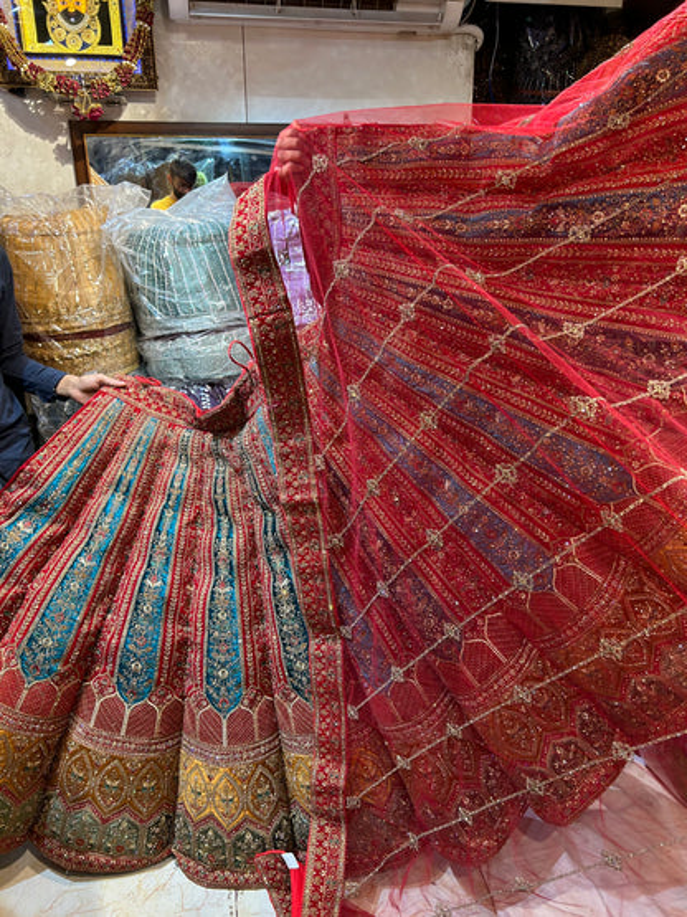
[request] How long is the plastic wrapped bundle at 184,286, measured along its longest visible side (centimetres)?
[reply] 50 centimetres
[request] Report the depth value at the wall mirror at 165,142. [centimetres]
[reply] 273 centimetres
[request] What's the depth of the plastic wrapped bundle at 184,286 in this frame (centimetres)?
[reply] 257 centimetres
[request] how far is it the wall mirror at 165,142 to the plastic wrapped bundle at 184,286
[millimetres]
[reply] 493 millimetres
